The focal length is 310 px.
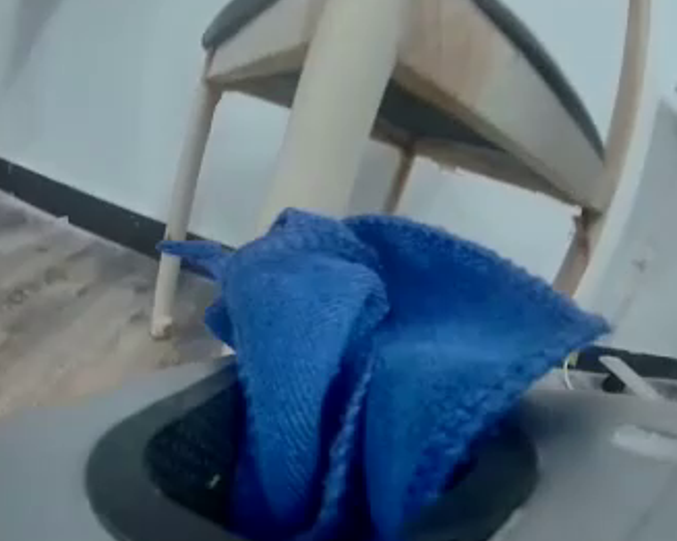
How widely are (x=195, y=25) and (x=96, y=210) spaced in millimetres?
438

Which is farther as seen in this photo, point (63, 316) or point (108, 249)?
point (108, 249)

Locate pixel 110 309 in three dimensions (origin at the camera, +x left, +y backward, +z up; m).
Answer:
(0.349, -0.417, -0.076)

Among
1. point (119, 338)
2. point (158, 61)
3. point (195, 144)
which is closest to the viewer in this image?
point (195, 144)

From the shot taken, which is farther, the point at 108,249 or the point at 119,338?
the point at 108,249

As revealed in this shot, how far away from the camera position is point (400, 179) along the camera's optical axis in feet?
1.704

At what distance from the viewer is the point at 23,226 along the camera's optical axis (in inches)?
17.78

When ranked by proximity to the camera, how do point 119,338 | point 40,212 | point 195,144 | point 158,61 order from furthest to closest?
point 40,212
point 158,61
point 119,338
point 195,144

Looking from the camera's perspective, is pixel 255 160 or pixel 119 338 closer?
pixel 119 338

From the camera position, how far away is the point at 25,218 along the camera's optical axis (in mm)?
475

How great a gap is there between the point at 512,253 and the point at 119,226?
0.841 m

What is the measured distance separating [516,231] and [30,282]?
908 millimetres

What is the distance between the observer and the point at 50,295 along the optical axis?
370mm

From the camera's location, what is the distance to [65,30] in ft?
1.250

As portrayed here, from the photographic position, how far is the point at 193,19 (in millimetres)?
419

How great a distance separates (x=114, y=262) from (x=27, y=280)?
0.561 ft

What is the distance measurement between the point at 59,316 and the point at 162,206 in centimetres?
29.0

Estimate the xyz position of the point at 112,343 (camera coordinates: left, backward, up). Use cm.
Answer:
(30.4, -37.0, -11.3)

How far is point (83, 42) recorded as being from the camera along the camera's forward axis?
0.401 metres

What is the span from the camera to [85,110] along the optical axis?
46.1cm

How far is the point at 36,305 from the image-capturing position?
13.32 inches

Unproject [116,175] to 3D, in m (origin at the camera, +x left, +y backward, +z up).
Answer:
(0.453, -0.520, 0.181)

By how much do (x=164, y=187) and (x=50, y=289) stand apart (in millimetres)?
282
